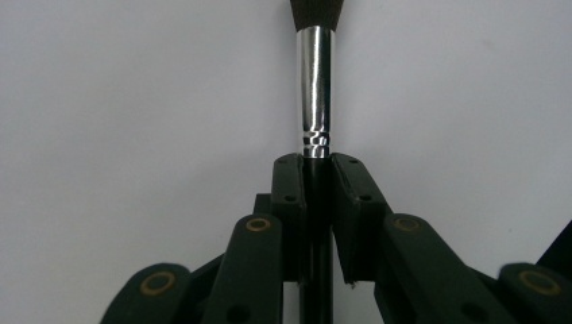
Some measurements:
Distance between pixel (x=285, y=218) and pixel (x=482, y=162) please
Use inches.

3.8

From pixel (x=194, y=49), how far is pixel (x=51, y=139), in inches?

2.7

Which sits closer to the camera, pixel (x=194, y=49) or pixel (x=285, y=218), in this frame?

pixel (x=285, y=218)

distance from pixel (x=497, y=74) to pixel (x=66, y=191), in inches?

7.3

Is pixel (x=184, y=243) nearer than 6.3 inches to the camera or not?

yep

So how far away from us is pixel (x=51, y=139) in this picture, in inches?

4.7

